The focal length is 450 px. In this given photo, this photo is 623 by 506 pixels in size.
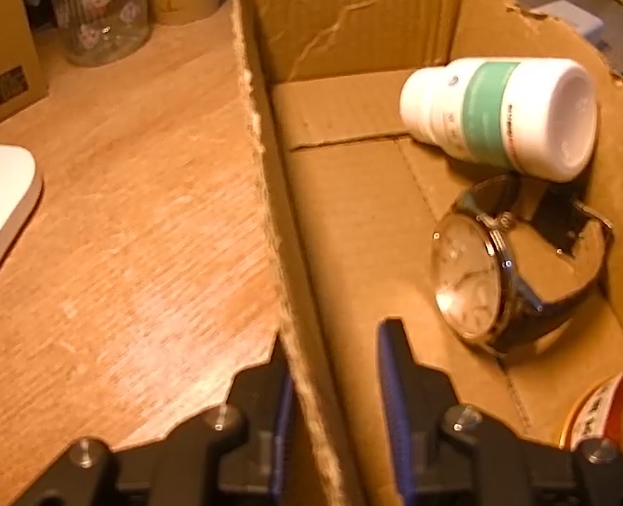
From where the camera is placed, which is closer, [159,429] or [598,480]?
[598,480]

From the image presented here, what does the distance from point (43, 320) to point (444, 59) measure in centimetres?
23.5

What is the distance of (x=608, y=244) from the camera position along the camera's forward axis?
0.452ft

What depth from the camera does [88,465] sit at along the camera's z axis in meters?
0.066

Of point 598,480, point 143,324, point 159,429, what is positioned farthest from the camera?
point 143,324

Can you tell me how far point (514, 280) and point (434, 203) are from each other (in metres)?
0.070

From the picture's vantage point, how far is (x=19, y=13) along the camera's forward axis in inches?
7.27

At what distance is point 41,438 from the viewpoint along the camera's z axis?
0.117 m

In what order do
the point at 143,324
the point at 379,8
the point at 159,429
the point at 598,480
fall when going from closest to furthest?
the point at 598,480 → the point at 159,429 → the point at 143,324 → the point at 379,8

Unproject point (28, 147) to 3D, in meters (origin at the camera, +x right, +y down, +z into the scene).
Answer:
(-0.152, -0.053, 0.201)

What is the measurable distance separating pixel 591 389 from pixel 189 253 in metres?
0.150

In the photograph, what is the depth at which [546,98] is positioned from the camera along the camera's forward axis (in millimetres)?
119

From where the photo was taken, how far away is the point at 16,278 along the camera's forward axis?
152mm

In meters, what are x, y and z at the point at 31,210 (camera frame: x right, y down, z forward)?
(-0.127, -0.017, 0.174)

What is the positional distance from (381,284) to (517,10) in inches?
5.38

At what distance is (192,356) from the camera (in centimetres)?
13.9

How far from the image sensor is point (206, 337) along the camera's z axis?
143 millimetres

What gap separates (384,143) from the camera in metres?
0.196

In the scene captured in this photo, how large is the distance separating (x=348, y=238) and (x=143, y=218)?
8.2cm

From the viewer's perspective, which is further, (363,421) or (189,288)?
(189,288)

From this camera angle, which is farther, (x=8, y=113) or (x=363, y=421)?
(x=8, y=113)

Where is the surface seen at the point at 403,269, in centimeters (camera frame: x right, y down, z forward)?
(3.2, 0.6, 15.7)

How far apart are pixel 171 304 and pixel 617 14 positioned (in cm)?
49.2
